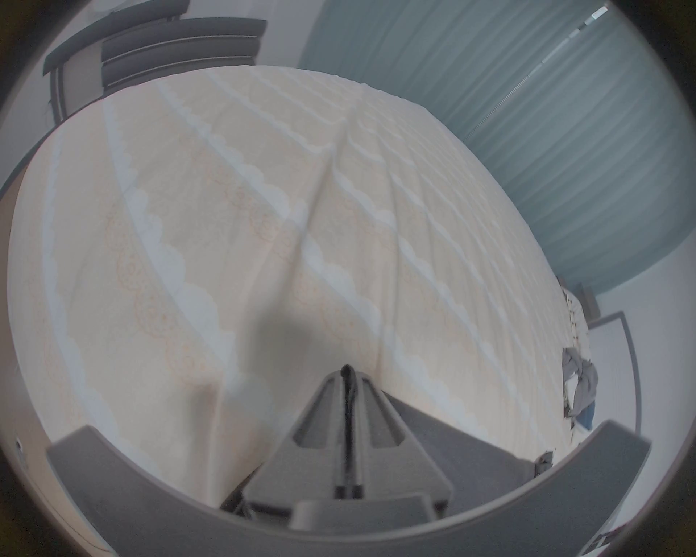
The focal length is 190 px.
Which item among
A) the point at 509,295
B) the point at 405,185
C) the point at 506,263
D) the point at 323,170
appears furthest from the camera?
the point at 506,263

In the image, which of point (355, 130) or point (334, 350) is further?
point (355, 130)

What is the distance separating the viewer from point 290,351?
0.088 meters

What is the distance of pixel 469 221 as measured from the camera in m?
0.263

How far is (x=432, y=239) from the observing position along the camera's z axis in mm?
185

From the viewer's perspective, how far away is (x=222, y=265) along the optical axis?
87 millimetres

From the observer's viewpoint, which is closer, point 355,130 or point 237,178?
point 237,178

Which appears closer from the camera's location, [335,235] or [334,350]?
[334,350]

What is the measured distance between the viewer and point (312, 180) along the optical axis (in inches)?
5.50

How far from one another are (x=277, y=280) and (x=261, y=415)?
0.067 m

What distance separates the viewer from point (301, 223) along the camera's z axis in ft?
0.387

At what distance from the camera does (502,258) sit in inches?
11.29

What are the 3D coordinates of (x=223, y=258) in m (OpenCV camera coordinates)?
(-0.065, -0.011, 0.089)

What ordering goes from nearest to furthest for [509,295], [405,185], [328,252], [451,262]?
[328,252], [451,262], [405,185], [509,295]

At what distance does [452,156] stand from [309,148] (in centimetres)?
49.5

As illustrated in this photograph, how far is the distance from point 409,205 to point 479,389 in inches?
7.81

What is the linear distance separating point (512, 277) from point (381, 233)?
11.96 inches

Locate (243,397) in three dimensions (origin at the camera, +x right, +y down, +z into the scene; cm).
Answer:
(-4.6, 5.3, 6.9)

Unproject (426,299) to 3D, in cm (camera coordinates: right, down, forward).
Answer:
(6.6, 1.7, 14.6)

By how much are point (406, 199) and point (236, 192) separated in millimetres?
167

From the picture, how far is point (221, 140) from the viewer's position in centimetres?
11.8

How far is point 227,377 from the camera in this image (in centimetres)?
7.0
